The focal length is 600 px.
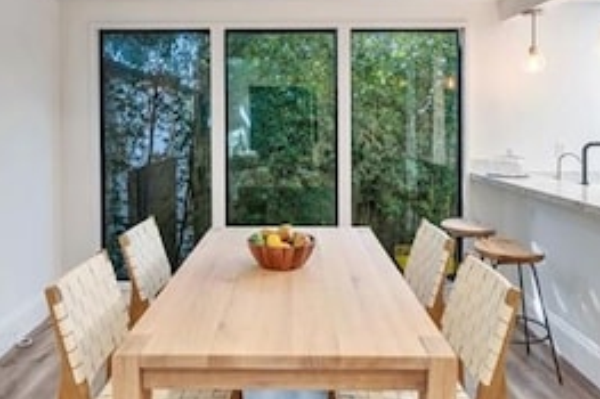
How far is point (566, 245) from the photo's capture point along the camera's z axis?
3546 millimetres

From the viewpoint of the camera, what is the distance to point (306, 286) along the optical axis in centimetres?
227

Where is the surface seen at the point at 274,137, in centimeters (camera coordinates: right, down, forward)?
(-21, -51, 479)

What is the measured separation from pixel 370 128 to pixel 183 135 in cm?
149

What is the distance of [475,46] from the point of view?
184 inches

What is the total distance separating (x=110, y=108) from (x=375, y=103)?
211 cm

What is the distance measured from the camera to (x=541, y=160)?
4.86 m

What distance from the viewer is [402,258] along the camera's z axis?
4.94 meters

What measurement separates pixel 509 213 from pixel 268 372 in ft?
10.4

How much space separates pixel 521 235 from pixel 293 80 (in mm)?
2030

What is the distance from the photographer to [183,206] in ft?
15.9

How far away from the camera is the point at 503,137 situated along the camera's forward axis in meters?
4.80

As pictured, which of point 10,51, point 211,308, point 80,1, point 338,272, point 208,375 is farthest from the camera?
point 80,1

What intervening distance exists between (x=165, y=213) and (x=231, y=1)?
175 centimetres

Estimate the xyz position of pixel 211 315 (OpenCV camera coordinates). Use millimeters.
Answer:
(-279, 348, 1925)

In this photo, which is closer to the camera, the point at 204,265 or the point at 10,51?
the point at 204,265

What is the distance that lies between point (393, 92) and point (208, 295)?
3.06 metres

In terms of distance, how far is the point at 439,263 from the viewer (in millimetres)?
2589

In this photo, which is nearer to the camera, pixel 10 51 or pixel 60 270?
pixel 10 51

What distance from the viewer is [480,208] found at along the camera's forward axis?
476 centimetres

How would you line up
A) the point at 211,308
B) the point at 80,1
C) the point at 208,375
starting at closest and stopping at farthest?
1. the point at 208,375
2. the point at 211,308
3. the point at 80,1

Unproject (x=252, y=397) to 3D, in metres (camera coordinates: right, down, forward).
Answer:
(-0.24, 0.95, 3.10)

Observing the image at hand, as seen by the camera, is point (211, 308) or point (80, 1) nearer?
point (211, 308)
